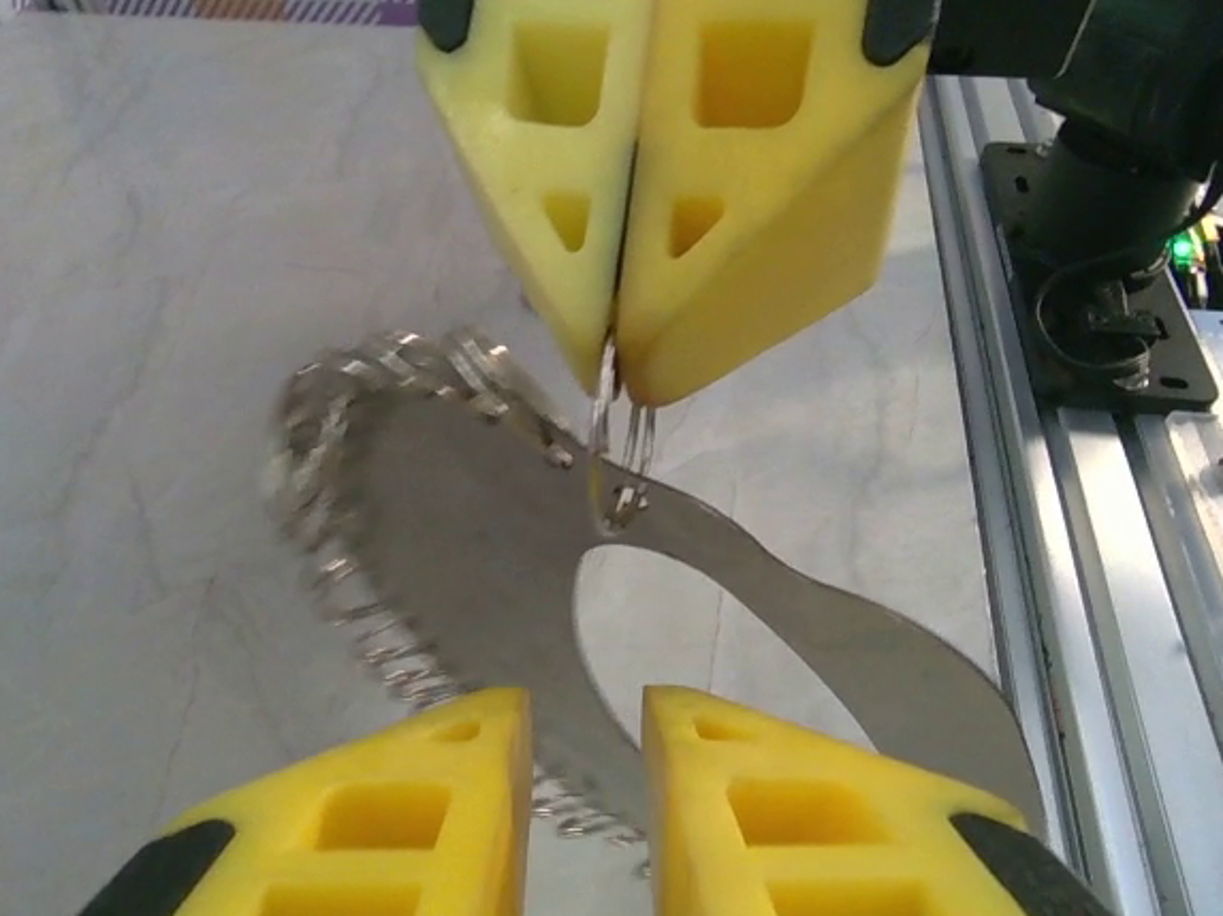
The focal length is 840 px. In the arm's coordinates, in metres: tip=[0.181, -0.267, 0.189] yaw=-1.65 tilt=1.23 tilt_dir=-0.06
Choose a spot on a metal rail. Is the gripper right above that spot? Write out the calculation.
Metal rail: at (1102, 545)
Spot straight below the gripper: below the image
Error right in the image: about 0.183 m
Error up in the image: about 0.138 m
Image right, in the arm's axes = (cos(yaw), sin(yaw)) = (cos(-1.65), sin(-1.65)) = (-0.079, -0.997)
Image up, in the arm's axes = (-sin(yaw), cos(yaw)) = (0.997, -0.079)
Move = error right * image right + error up * image up = 0.183 * (-0.079, -0.997) + 0.138 * (0.997, -0.079) = (0.123, -0.193) m
Goal = tip + move = (0.181, -0.267) + (0.123, -0.193) = (0.304, -0.460) m
Length of the move = sqrt(0.123^2 + (-0.193)^2) = 0.229 m
Lined up (within 0.02 m)? 0.229 >= 0.02, so no
